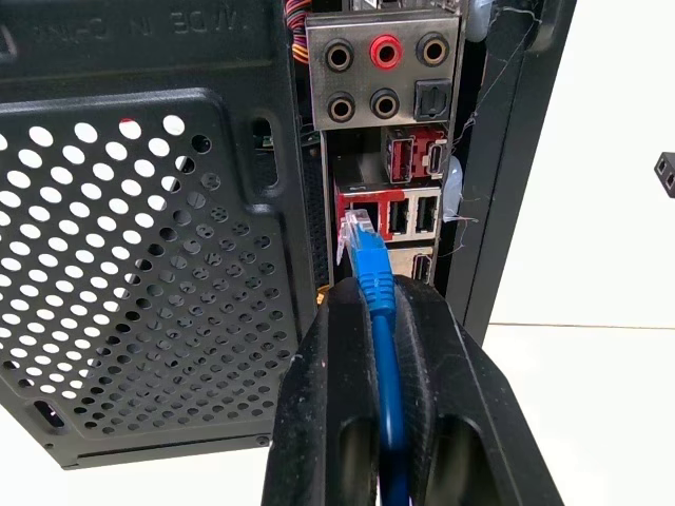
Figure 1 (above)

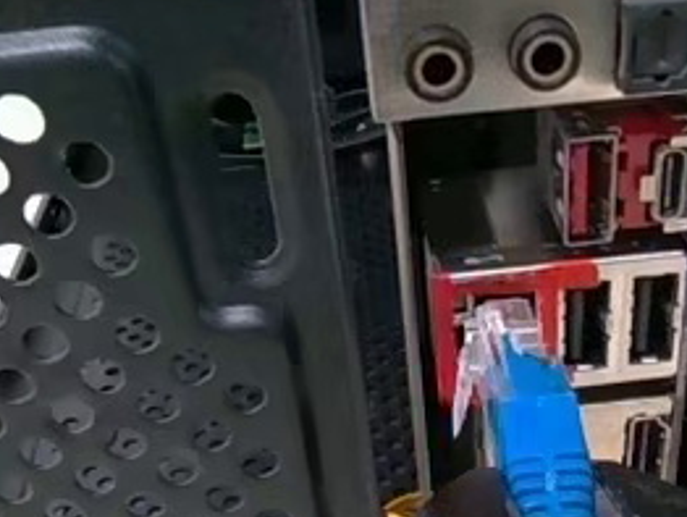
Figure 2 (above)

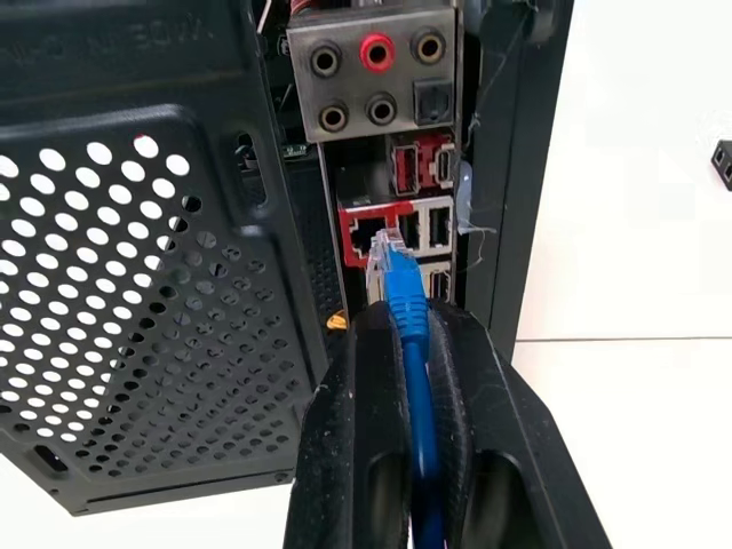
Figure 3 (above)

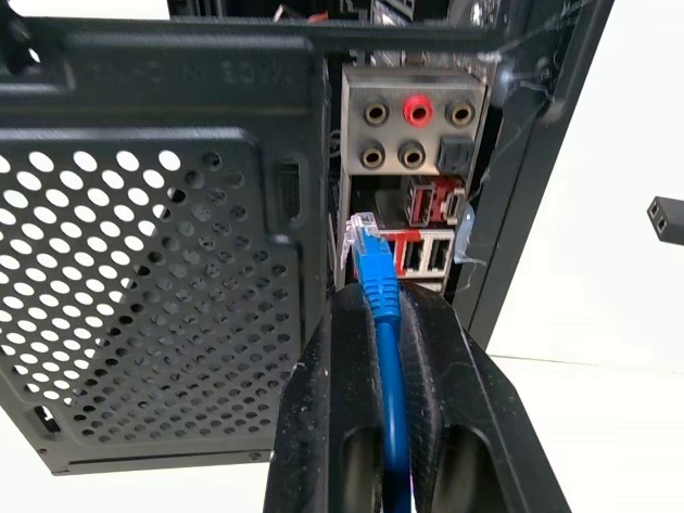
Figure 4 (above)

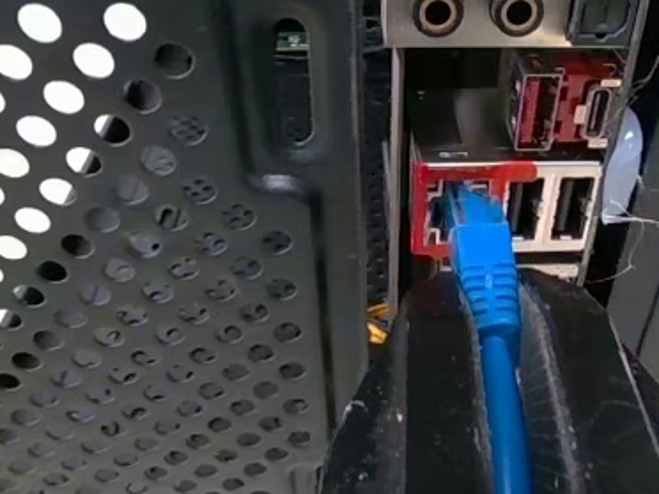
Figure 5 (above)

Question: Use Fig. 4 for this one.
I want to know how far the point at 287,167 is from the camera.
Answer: 119 mm

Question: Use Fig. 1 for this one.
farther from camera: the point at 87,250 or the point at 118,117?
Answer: the point at 87,250

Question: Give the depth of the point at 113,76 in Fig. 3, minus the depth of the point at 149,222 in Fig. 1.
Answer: -27 mm

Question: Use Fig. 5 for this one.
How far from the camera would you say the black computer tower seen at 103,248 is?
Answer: 122 mm

